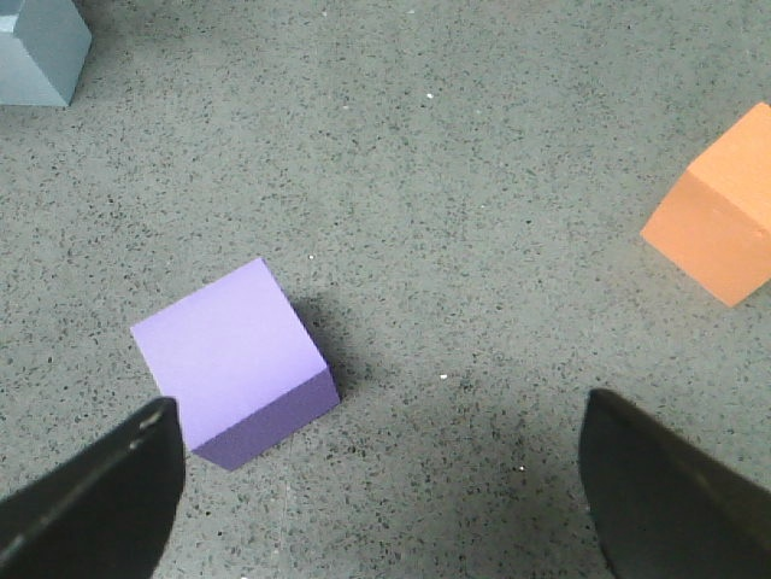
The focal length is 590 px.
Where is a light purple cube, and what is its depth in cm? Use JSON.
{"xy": [229, 350], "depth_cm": 24.2}
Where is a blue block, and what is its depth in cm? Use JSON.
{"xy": [43, 33], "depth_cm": 34.6}
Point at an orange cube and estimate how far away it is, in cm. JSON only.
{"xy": [711, 226], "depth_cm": 28.4}
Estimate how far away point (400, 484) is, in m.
0.276
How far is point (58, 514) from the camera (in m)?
0.075
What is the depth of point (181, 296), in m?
0.318
